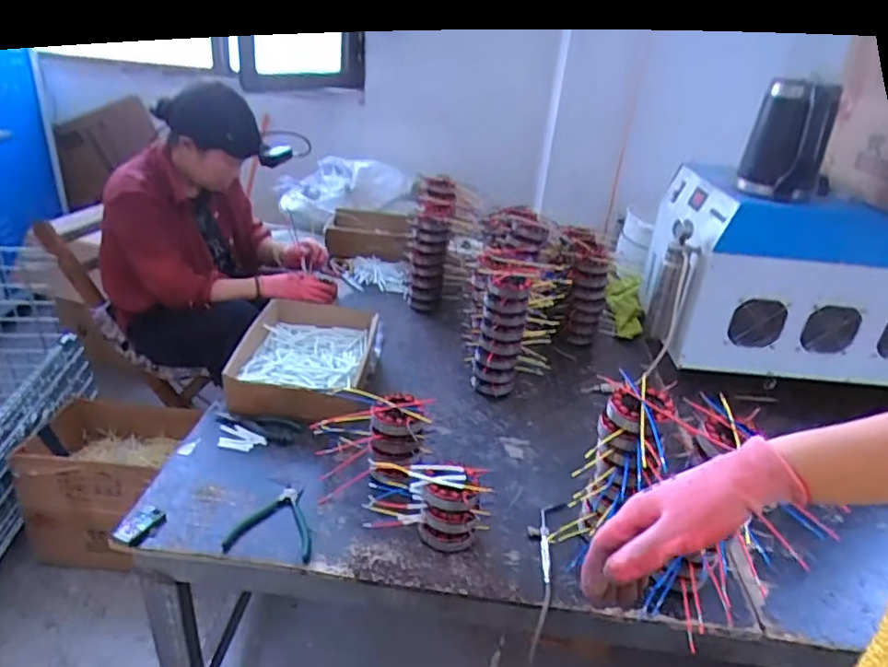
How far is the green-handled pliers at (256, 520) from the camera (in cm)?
89.4
